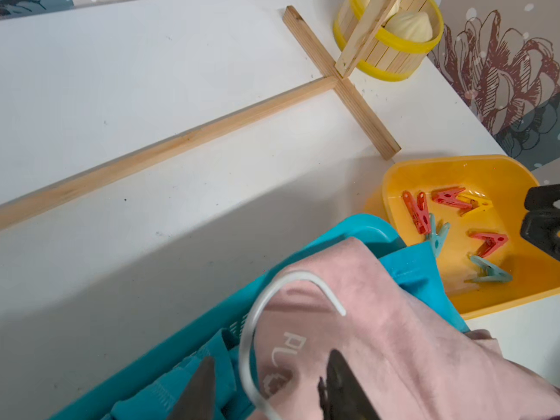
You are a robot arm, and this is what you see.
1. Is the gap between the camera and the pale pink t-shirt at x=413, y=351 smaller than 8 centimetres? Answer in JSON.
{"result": false}
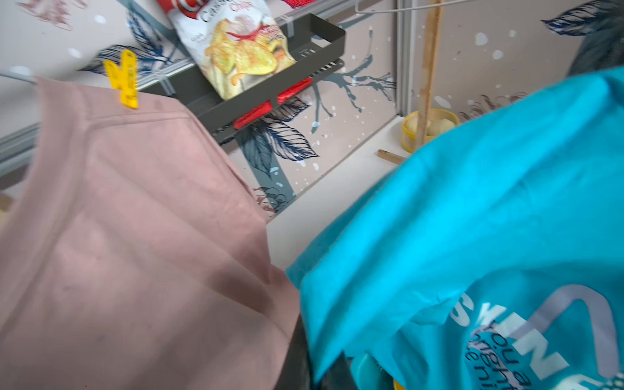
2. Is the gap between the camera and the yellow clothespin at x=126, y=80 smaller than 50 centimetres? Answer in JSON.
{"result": true}
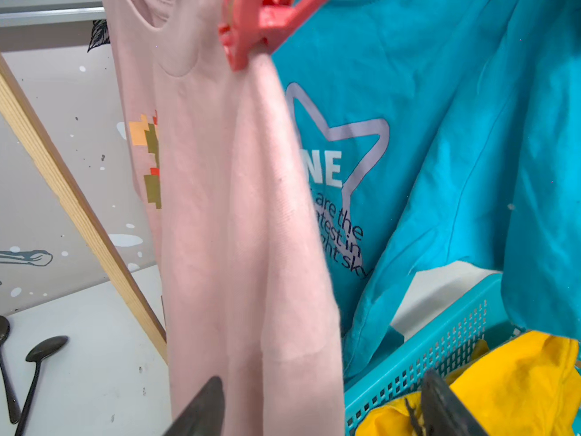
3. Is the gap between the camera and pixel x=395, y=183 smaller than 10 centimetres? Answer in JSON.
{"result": false}
